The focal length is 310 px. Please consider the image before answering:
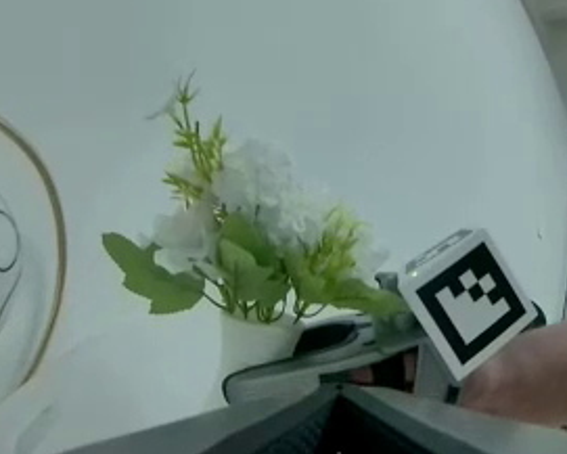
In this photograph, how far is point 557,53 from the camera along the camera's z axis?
5.879ft

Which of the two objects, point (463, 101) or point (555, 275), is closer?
point (463, 101)

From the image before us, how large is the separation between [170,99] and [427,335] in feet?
1.169

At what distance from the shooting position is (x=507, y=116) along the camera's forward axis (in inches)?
36.69

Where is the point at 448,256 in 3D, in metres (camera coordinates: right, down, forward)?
(0.093, 0.017, 0.162)

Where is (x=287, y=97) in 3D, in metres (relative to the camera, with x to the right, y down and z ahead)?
(0.003, -0.188, 0.441)

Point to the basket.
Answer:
(252, 342)

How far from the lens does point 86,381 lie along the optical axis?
293 mm

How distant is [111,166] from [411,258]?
22.05 inches

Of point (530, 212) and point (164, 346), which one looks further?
point (530, 212)

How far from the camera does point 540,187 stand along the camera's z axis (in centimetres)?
121.2

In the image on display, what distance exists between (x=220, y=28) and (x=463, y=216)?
71.5 centimetres

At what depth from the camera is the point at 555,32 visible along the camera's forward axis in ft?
5.910

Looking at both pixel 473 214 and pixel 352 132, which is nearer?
pixel 352 132

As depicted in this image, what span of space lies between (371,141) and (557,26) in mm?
2881

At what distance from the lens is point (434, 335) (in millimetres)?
154

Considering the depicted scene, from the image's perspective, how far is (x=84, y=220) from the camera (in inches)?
12.25

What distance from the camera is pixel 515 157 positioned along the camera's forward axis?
38.97 inches
